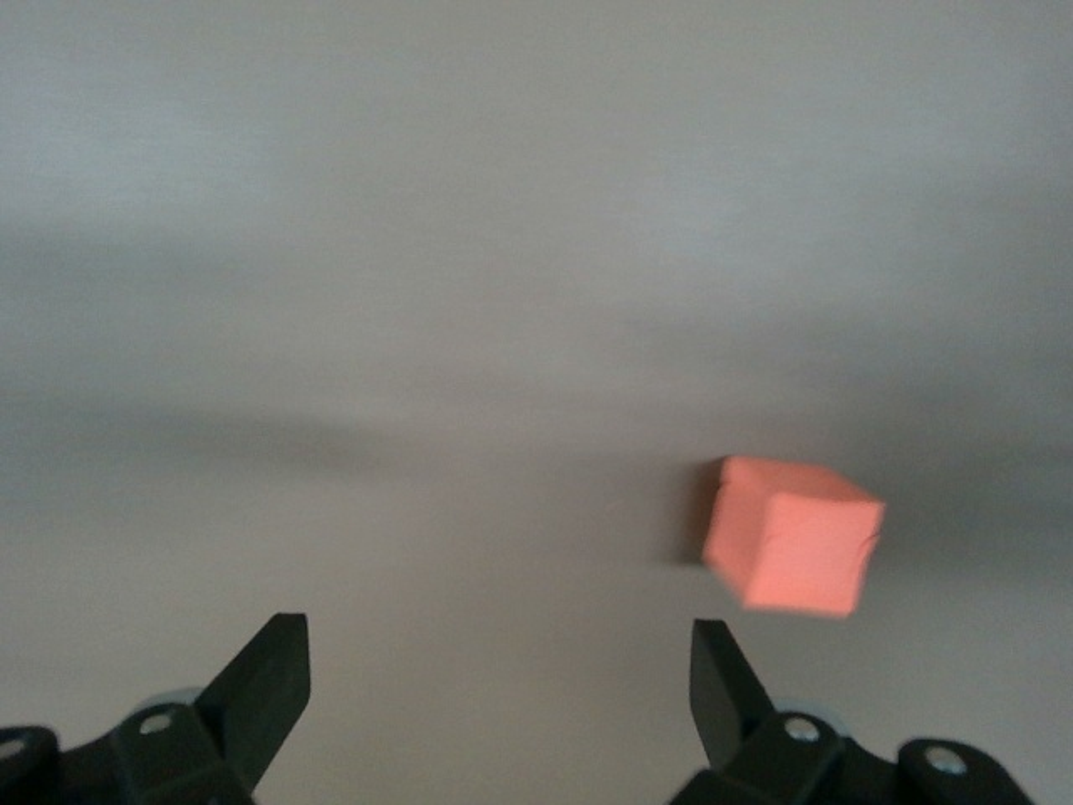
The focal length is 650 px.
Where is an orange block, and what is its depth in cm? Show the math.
Location: (795, 532)
Opposite edges: (712, 520), (869, 556)
Apparent size = √((869 − 712)² + (556 − 520)²) = 161 px
Actual size ≈ 8.1 cm
Depth = focal length × actual size / apparent size = 650 × 8.1 / 161 = 32.7 cm
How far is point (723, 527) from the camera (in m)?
0.354
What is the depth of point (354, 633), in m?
0.372
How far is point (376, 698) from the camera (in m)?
0.382
